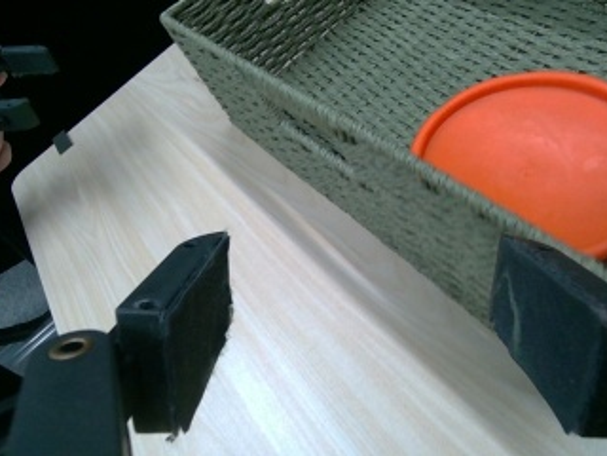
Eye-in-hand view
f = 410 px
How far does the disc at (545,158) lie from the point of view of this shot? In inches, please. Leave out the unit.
10
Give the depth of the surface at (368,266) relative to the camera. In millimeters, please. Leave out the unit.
285
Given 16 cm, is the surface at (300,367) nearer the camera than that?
no
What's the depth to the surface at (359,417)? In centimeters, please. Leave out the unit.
24
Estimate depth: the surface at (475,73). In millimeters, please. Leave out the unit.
333
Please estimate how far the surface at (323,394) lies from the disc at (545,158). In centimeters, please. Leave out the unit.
20
